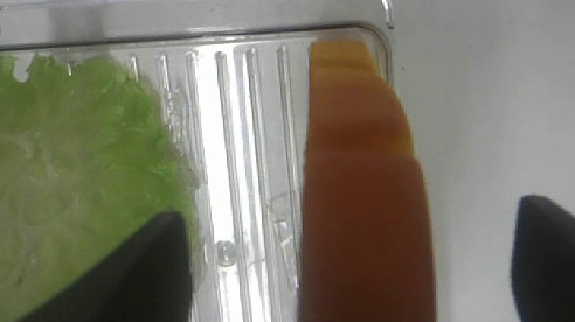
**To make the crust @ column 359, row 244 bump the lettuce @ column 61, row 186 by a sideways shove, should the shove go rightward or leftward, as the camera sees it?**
leftward

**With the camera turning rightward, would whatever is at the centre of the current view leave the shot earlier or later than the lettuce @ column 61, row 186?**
later

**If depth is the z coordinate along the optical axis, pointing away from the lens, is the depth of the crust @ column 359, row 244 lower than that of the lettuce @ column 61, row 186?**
yes

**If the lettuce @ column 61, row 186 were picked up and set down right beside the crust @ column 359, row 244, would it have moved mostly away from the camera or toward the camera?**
toward the camera

